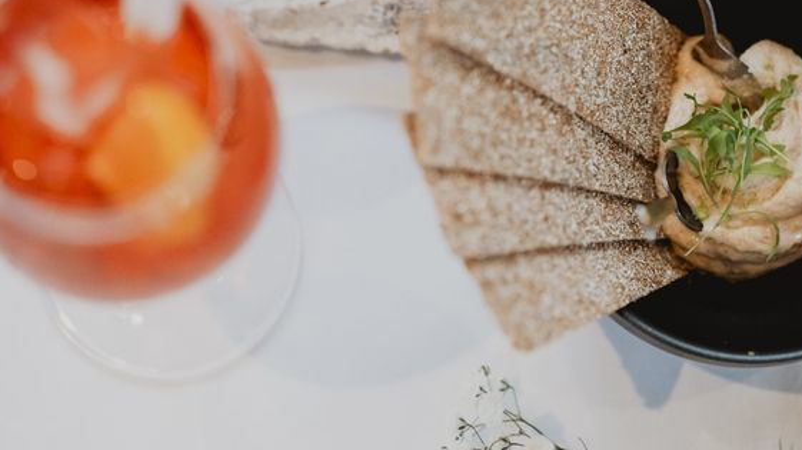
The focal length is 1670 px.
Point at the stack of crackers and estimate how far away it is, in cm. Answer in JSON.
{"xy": [542, 123], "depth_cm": 53.6}
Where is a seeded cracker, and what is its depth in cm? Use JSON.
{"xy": [552, 23], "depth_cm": 54.3}
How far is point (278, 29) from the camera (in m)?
0.640
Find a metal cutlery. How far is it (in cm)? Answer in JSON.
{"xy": [711, 40], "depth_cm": 60.1}
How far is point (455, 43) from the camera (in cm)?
49.6
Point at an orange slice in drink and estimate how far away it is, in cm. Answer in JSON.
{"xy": [152, 153], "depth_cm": 46.1}
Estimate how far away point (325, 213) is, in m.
0.648
